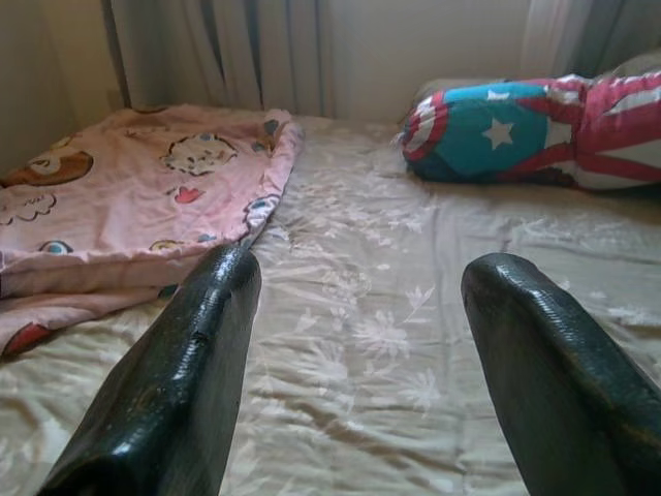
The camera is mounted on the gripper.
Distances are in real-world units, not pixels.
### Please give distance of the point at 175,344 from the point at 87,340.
About 58.7cm

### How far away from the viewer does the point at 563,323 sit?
About 6.7cm

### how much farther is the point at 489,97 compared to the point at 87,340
About 37.6cm

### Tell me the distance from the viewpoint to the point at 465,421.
About 48.4cm

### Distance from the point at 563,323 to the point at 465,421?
About 47.3cm

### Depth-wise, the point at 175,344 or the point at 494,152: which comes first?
The point at 175,344

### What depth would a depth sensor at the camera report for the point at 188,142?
About 106.5cm

